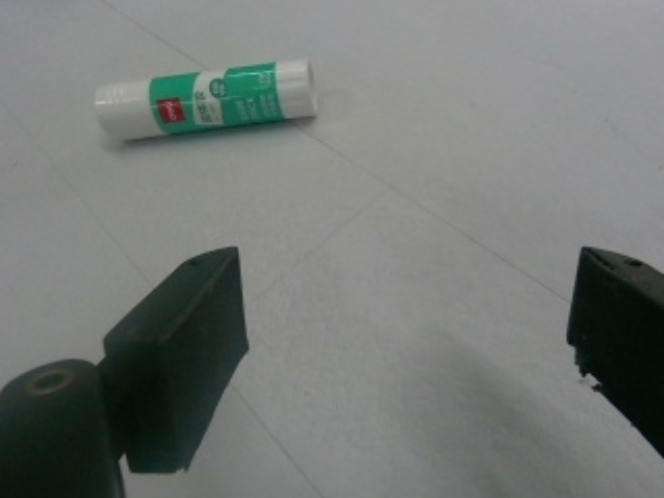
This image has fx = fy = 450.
Q1. What's the end-to-end length of the glue stick at (206, 98)?
A1. 0.096 m.

Q2. how wide is the glue stick at (206, 98), more than 0.052 m?
A2. No.

